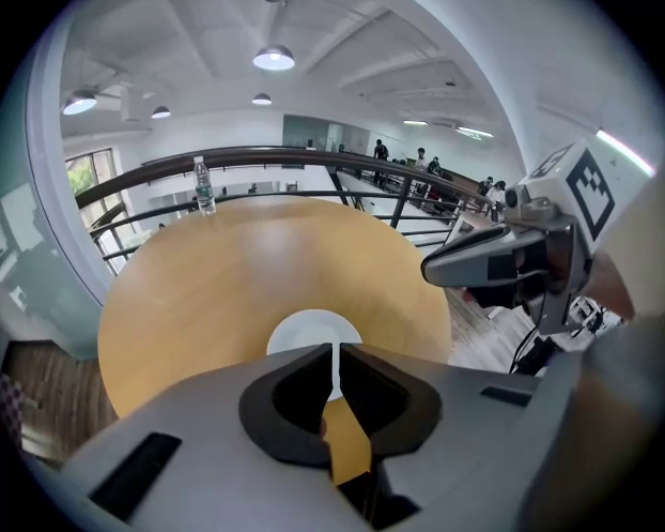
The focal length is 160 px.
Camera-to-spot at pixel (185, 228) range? About 44.6 cm
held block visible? No
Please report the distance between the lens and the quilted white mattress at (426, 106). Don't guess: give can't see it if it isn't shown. can't see it
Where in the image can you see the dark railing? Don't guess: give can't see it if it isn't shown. (271, 154)
